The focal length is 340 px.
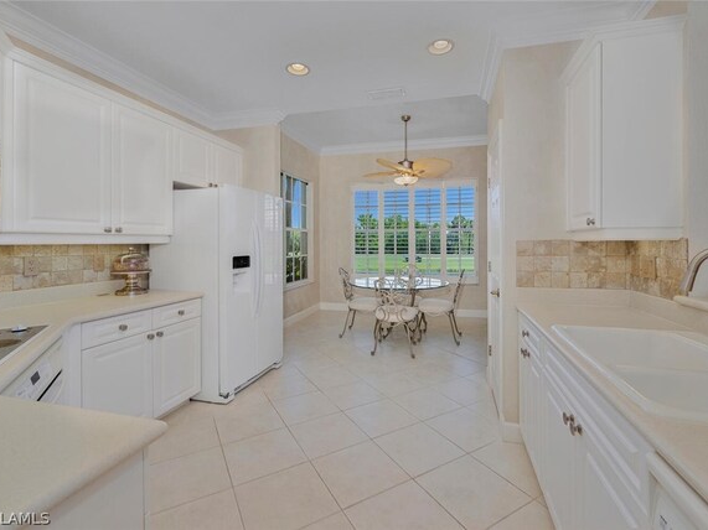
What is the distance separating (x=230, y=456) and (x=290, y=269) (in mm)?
3453

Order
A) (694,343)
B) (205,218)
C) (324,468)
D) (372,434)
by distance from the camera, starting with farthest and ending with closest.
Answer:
(205,218) → (372,434) → (324,468) → (694,343)

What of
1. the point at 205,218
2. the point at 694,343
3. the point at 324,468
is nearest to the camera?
the point at 694,343

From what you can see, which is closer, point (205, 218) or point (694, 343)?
point (694, 343)

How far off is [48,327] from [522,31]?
318cm

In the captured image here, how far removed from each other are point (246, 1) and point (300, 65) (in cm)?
73

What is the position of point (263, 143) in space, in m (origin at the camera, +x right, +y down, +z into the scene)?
(-0.97, -1.32, 3.64)

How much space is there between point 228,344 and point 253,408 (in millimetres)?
542

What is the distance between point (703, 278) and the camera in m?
1.46

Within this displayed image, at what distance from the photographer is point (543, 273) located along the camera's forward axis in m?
2.18

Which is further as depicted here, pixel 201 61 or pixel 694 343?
pixel 201 61

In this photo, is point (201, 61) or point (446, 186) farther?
point (446, 186)

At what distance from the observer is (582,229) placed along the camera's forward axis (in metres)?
1.86

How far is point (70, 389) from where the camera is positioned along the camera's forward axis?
1.80 metres

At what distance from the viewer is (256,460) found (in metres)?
2.03

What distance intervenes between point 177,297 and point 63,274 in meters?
0.76

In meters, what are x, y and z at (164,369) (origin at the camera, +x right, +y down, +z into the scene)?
(-1.36, 0.75, 2.43)

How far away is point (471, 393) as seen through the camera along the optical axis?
9.44 ft

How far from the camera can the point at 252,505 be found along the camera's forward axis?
168cm

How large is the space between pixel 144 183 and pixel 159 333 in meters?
1.15

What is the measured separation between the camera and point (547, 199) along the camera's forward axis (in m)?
2.16

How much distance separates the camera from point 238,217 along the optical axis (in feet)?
9.34

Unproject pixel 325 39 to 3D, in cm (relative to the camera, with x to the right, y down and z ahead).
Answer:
(-20, -160, 238)
